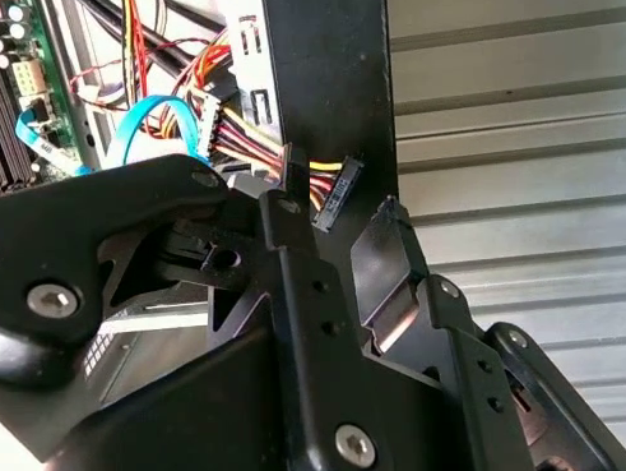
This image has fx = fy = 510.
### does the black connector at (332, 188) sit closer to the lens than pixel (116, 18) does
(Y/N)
Y.

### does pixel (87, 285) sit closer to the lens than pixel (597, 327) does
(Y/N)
Y.

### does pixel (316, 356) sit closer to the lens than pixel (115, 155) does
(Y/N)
Y.

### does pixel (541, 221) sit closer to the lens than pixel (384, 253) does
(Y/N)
N.

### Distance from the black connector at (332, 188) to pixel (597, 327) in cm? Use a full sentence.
The distance from pixel (597, 327) to the black connector at (332, 188) is 33.2 cm.

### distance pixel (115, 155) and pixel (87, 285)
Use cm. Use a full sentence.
The vector from pixel (115, 155) to pixel (87, 285) has a length of 12.0 cm.

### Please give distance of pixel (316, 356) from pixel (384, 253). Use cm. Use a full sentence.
Taking depth into account, pixel (316, 356) and pixel (384, 253) are 6.8 cm apart.

